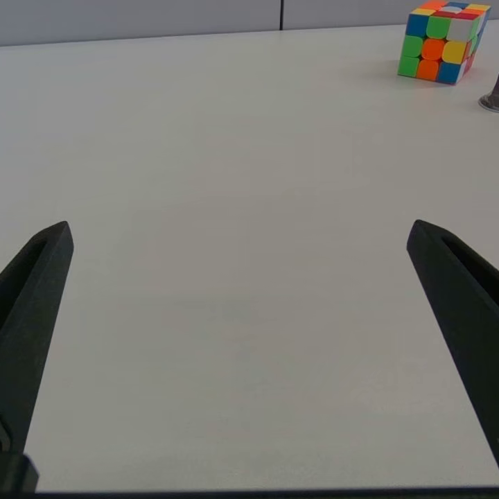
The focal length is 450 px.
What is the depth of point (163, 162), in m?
0.339
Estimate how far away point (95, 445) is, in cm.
17.7
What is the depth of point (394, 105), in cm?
39.3
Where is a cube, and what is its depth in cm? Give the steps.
Location: (447, 23)
Endpoints: (405, 32), (477, 46)
Size in pixels = √((477 - 405)² + (46 - 32)²) = 73 px
Real size ≈ 6.5 cm
Depth = focal length · real size / size in pixels = 450 · 6.5 / 73 = 40.1 cm
